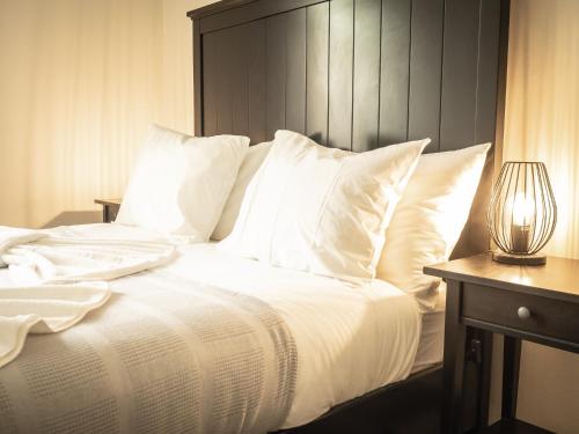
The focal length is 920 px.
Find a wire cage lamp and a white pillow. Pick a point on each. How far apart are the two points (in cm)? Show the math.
Wire cage lamp: at (521, 213), depth ≈ 250.4 cm
White pillow: at (321, 205), depth ≈ 260.7 cm
Difference in the image plane ≈ 54.3 cm
Depth difference = 260.7 - 250.4 = 10.3 cm
Total distance = sqrt(difference in the image plane^2 + depth difference^2) = sqrt(54.3^2 + 10.3^2) = 55.3 cm
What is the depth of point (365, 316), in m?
2.40
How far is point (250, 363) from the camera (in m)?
2.16
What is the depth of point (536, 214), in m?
2.51
